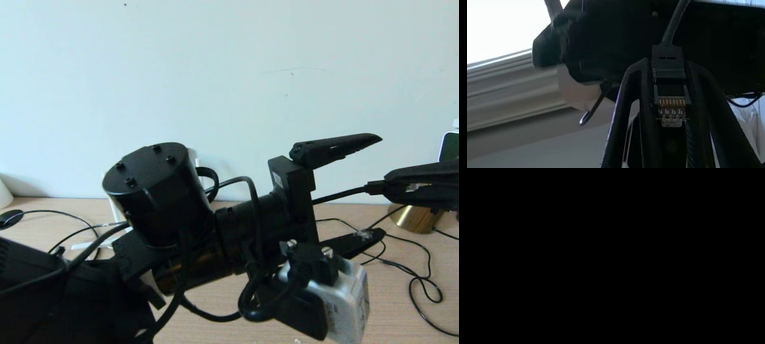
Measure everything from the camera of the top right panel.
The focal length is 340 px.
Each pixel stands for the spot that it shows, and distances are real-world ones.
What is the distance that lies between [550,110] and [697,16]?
112.28 inches

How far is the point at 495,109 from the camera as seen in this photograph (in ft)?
9.441

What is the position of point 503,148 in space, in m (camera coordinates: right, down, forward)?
(-0.973, 0.560, 3.042)

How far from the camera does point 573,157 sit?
283.6 centimetres

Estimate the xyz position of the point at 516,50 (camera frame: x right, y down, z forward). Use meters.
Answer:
(-0.796, -0.265, 2.801)

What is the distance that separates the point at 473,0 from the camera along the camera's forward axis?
8.667ft

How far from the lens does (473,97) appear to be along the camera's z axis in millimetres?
2807

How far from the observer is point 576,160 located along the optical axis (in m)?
2.807

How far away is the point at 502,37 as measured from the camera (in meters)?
2.775

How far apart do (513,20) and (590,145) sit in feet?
3.951

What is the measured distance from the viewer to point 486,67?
2.670 metres

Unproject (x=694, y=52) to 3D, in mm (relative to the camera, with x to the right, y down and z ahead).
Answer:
(45, -18, 197)

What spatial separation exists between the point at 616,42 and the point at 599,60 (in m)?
0.014

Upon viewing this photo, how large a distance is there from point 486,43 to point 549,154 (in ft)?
3.339

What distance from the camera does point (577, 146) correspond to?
2973mm

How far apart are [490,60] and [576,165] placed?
3.423 feet

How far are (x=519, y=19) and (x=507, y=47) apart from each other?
0.245 m

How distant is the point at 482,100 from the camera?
2831 mm
